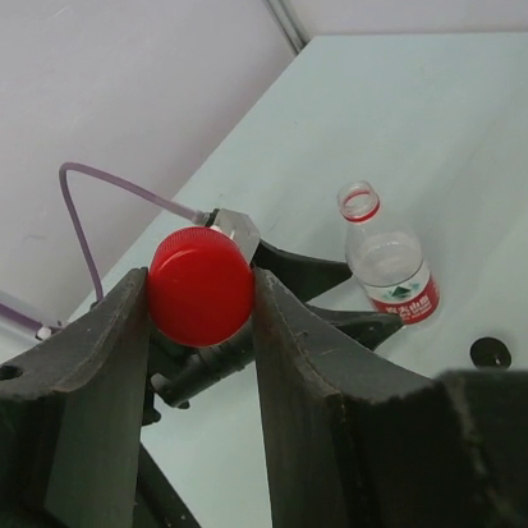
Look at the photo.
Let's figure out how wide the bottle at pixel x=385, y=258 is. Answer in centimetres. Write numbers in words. Six centimetres
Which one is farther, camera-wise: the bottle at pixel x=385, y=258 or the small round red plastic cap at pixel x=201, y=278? The bottle
